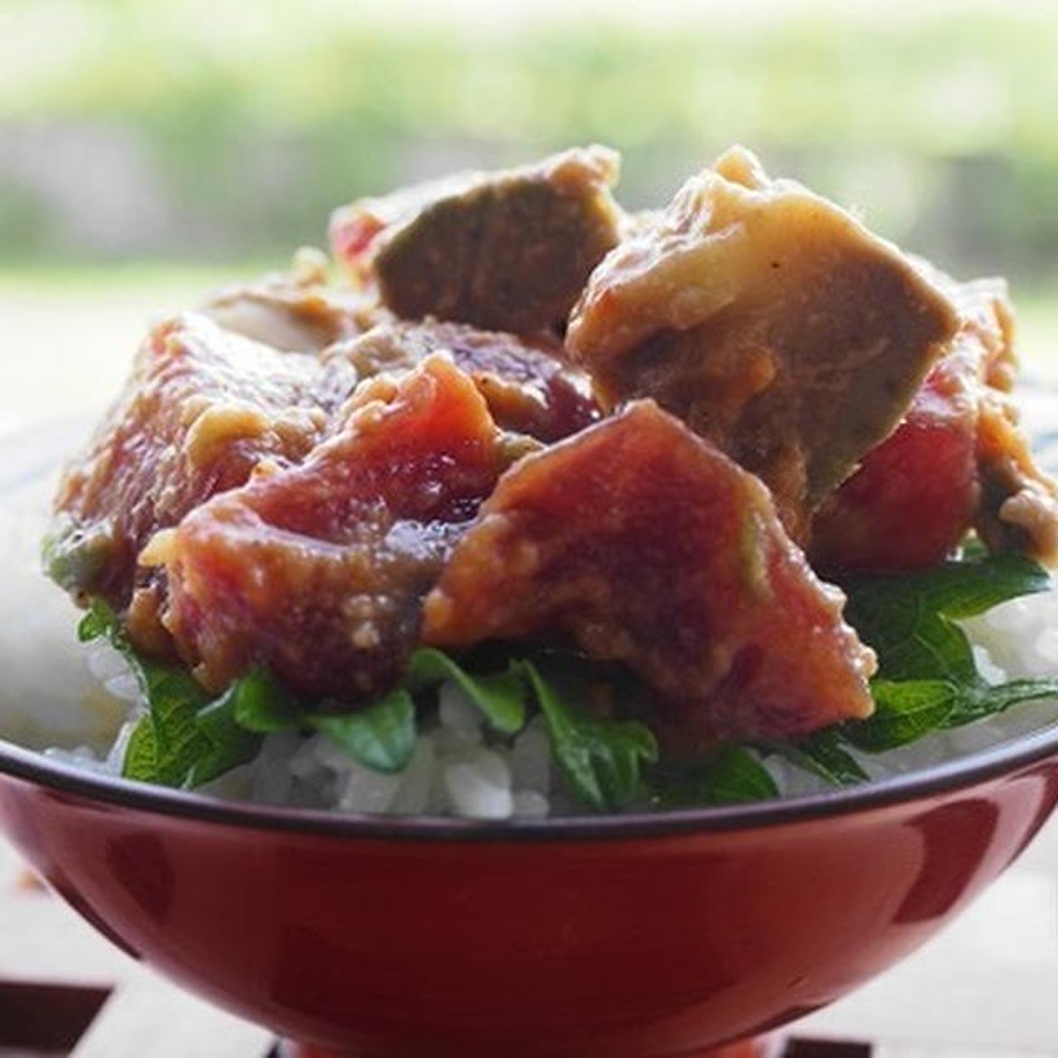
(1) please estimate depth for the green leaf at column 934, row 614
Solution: I'd estimate 29.5 centimetres.
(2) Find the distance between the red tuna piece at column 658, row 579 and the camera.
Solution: Depth: 27.0 centimetres.
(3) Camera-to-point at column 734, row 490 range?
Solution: 26.6 centimetres.
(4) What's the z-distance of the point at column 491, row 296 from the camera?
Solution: Its depth is about 32.3 centimetres.
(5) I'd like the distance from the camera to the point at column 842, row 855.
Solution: It's roughly 27.1 centimetres from the lens.
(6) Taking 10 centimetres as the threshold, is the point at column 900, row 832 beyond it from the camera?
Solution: yes
